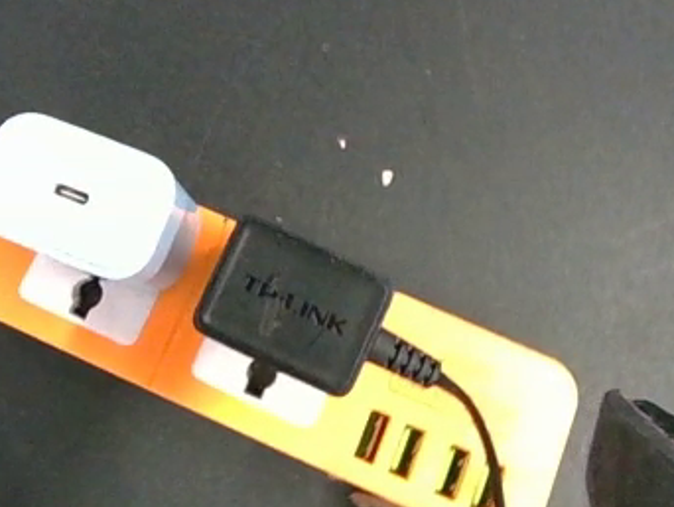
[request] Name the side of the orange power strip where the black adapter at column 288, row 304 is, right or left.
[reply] Left
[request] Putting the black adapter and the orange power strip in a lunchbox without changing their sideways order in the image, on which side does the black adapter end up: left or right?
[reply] Left
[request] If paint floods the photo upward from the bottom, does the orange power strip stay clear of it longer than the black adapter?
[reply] No
